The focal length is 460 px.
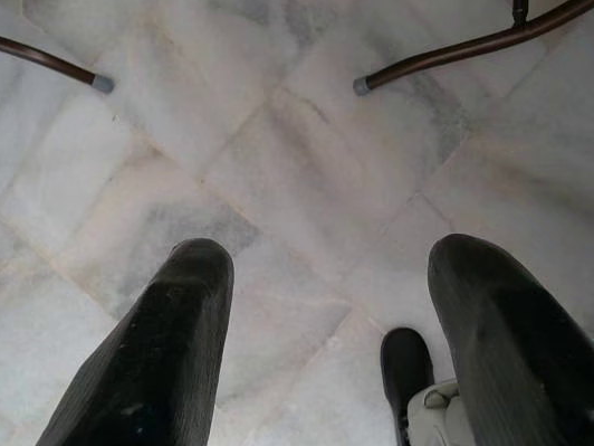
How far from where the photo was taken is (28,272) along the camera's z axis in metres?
0.725

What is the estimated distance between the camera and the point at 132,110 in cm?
74.7

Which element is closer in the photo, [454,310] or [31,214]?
[454,310]

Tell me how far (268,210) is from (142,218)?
0.659 feet

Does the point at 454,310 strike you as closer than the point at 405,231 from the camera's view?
Yes

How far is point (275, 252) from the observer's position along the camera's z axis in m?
0.684

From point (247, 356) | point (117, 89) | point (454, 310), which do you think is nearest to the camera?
point (454, 310)

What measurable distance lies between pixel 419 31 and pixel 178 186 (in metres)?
0.448

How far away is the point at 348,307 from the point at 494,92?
0.393 m

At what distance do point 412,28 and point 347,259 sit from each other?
14.87 inches

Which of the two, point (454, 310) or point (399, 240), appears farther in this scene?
point (399, 240)

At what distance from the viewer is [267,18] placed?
2.449 ft

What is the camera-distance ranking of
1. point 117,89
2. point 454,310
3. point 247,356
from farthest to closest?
1. point 117,89
2. point 247,356
3. point 454,310

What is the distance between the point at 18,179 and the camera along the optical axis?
752 millimetres

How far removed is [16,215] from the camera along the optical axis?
74.3 centimetres

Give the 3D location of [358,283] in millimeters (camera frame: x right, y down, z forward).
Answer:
(91, 89, 663)

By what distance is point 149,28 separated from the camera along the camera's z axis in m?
0.767

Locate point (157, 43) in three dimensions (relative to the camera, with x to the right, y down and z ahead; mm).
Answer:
(-229, -296, 761)

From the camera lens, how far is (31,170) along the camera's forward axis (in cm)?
75.2

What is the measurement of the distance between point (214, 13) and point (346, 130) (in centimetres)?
29.7

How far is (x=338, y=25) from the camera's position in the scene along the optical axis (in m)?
0.732

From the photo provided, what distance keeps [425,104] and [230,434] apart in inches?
22.49

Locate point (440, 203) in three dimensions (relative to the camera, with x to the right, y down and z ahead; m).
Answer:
(0.213, -0.028, 0.671)
